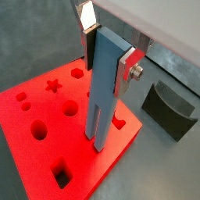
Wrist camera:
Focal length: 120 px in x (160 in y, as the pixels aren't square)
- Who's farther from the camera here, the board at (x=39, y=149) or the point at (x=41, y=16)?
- the point at (x=41, y=16)
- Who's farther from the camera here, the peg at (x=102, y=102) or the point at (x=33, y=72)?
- the point at (x=33, y=72)
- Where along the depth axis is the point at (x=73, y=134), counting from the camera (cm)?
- ~23.2cm
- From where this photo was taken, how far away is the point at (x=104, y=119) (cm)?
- ~17.0cm
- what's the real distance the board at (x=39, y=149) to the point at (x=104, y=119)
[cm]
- ~12.1cm
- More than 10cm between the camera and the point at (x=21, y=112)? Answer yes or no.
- yes
